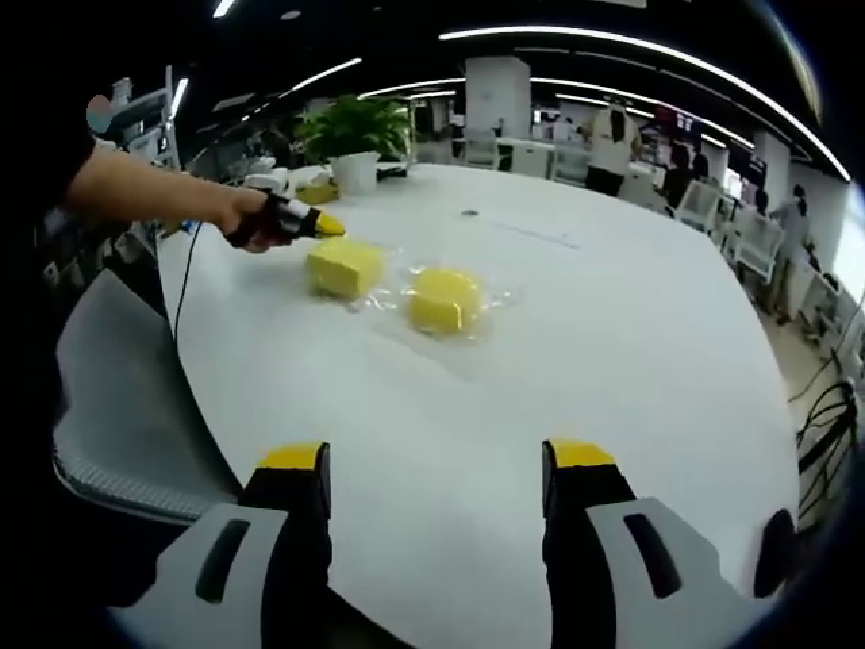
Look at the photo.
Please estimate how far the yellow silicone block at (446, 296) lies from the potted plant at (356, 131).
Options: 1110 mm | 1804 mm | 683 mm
683 mm
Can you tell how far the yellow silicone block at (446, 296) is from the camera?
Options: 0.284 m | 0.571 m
0.284 m
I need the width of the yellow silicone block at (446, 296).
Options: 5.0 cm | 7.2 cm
7.2 cm
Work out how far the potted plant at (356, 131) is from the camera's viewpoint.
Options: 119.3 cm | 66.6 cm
66.6 cm
